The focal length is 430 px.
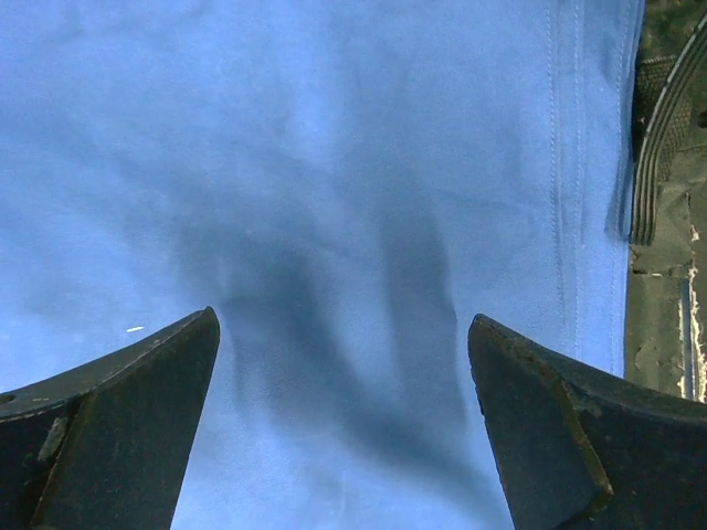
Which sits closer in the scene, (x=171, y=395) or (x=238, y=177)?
(x=171, y=395)

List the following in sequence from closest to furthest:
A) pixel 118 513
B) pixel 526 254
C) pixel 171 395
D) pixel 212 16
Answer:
pixel 118 513
pixel 171 395
pixel 212 16
pixel 526 254

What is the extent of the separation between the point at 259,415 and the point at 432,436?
71 mm

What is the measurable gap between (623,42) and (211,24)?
0.463 feet

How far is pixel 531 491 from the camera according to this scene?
0.10m

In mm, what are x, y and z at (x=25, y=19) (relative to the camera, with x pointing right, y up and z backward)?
(-102, 79, -137)

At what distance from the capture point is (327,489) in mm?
181

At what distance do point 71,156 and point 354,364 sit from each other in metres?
0.12

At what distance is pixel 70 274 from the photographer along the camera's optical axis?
6.03 inches

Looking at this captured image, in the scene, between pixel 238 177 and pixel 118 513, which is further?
pixel 238 177

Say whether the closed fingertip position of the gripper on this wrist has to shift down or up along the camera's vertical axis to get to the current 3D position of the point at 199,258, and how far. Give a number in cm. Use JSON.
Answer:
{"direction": "up", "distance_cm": 2.2}

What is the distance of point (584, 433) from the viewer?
7.5cm

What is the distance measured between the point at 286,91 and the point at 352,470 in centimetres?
15.1

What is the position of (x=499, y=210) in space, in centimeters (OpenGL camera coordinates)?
(5.7, 2.1, -15.9)

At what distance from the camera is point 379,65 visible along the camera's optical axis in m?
0.15

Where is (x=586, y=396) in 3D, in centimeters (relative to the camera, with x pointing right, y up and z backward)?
(4.4, -2.4, -7.8)

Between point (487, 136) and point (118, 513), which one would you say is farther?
point (487, 136)

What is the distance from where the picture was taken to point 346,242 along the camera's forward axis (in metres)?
0.16

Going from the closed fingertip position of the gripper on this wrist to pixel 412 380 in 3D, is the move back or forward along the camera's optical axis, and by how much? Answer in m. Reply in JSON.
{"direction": "forward", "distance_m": 0.023}

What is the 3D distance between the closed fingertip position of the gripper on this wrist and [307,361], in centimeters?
2.8

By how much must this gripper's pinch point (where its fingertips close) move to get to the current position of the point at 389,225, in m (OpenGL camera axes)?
(0.018, 0.034, -0.009)

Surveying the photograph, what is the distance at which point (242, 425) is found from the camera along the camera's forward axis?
171 millimetres

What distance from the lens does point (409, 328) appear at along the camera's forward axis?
0.17 metres

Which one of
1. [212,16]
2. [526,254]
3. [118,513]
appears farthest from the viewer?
[526,254]

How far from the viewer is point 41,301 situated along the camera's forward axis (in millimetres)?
154

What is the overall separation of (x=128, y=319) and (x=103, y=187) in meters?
0.05

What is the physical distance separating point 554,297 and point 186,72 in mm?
157
